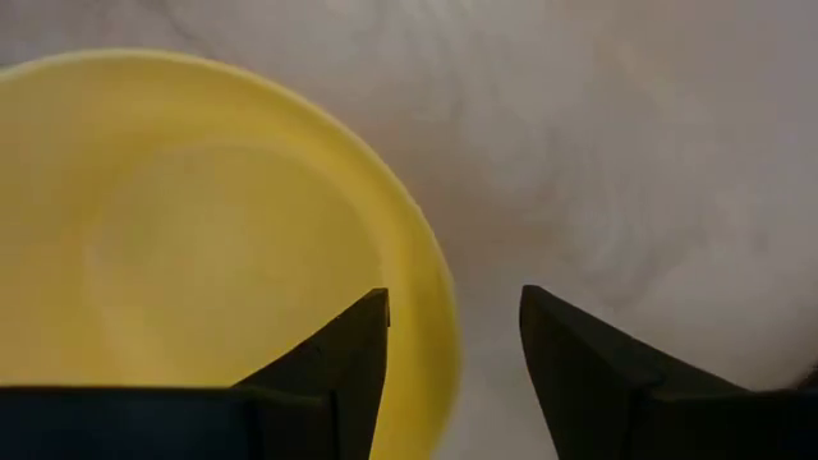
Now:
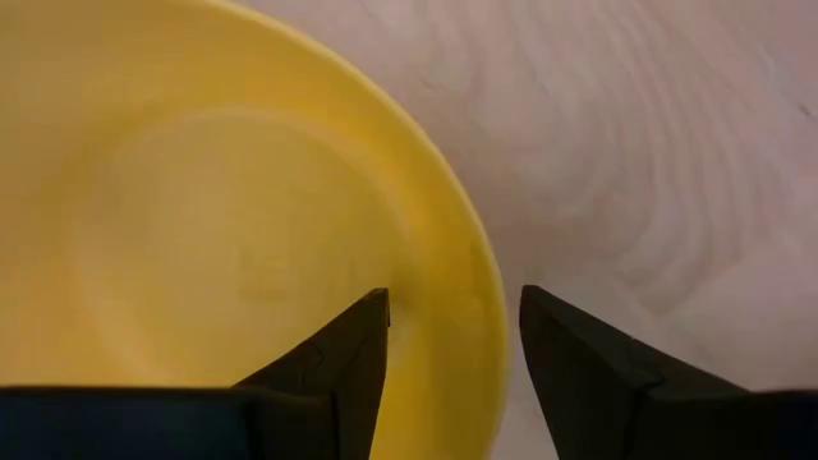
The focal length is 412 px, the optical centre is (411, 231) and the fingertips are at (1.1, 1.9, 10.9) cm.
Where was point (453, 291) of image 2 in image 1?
[427, 294]
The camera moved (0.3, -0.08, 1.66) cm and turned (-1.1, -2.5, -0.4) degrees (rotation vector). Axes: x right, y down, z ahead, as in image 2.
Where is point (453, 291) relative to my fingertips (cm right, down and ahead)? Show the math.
Match in image 1: (427, 294)
Lens distortion: small
With the camera's turn undone = (427, 294) rotated by (1.1, 2.5, 0.4) degrees = (445, 286)
Parallax in x = 445 − 453 = -8 px, too small to triangulate
Estimated depth ≈ 10.7 cm
Right of the camera = (x − centre x) × depth ÷ focal length = (453 − 411) × 10.7 ÷ 412 = 1.1 cm
Down from the camera = (y − centre y) × depth ÷ focal length = (291 − 231) × 10.7 ÷ 412 = 1.6 cm
From the fingertips = (right, down, depth) − fingertips = (1.1, 1.6, 10.7) − (1.1, 1.9, 10.9) = (0.0, -0.3, -0.2) cm
Between the fingers? yes
